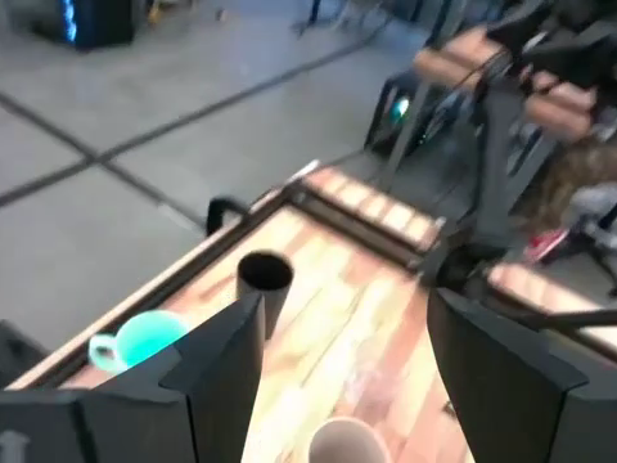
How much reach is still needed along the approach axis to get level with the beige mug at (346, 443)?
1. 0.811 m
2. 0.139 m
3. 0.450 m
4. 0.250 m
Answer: 4.
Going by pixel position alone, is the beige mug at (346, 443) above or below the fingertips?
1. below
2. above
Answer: 1.
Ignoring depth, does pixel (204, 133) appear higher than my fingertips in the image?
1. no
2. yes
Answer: 2.
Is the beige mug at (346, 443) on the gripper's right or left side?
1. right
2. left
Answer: 1.
